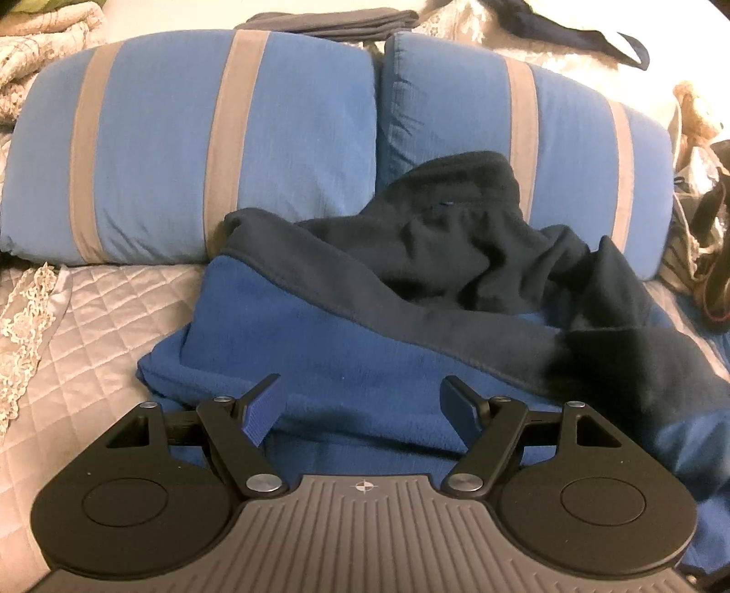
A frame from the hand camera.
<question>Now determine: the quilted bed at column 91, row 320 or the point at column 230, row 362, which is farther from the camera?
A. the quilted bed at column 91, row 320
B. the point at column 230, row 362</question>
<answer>A</answer>
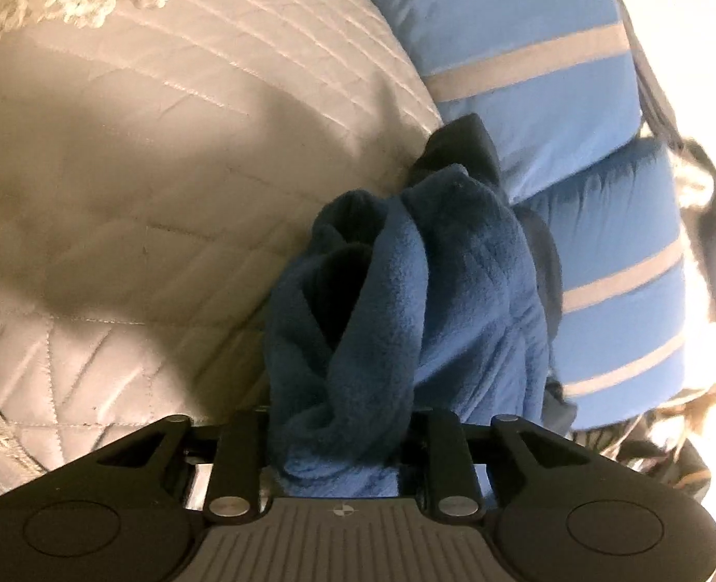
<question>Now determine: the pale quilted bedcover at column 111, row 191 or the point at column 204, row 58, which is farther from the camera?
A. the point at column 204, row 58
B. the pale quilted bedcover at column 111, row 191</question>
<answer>A</answer>
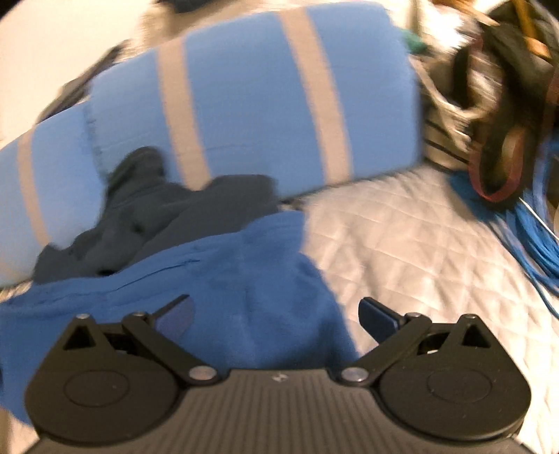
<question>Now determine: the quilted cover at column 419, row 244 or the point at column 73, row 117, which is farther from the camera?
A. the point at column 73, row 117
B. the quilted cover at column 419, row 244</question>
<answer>A</answer>
